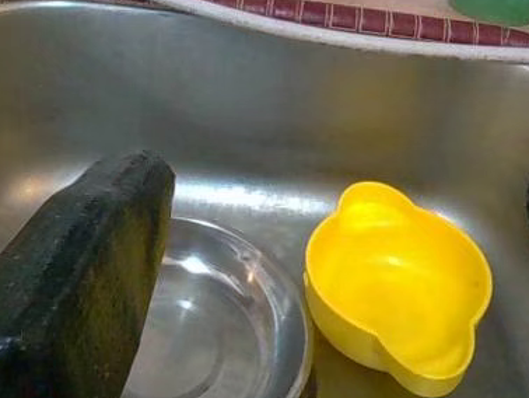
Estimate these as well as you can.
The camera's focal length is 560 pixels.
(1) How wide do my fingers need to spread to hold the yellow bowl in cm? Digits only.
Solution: 10.3
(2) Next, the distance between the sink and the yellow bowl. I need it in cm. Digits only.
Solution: 26.1
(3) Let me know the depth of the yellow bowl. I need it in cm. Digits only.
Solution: 34.4
